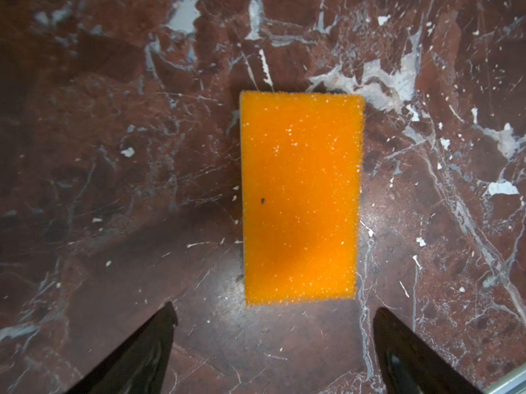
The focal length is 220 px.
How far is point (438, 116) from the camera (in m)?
0.15
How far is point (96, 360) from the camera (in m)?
0.14
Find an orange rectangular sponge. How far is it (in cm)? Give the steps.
Pixel: (301, 132)
Endpoints: (302, 93), (302, 300)
Size in the image = 300 − 93 = 207 px
Actual size ≈ 11.1 cm
Distance = focal length × actual size ÷ size in the image = 220 × 11.1 ÷ 207 = 11.8 cm
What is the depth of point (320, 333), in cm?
16.3
